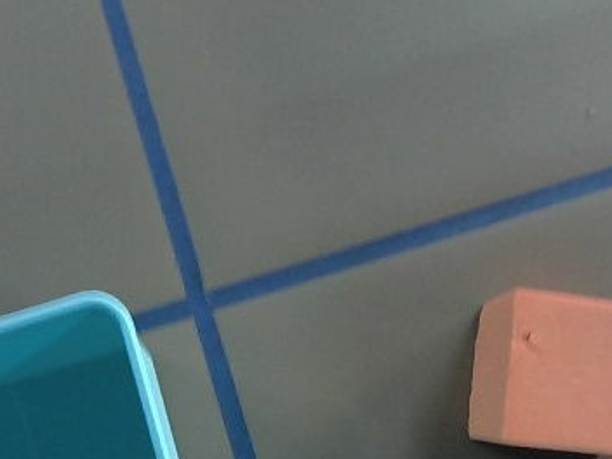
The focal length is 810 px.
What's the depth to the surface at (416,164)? 0.402 meters
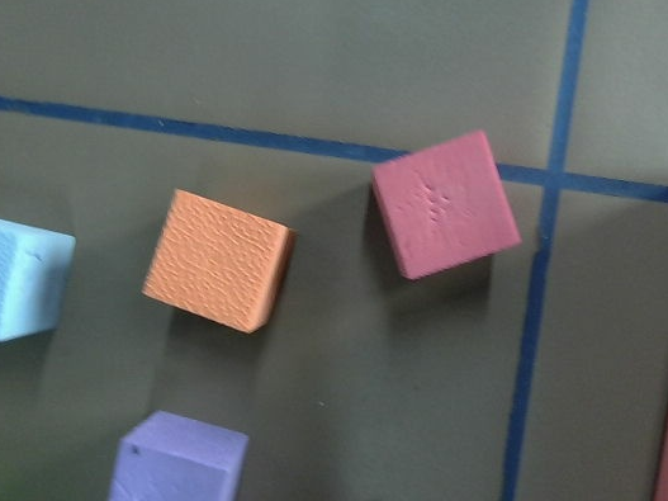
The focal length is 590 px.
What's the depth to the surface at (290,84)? 0.366 meters
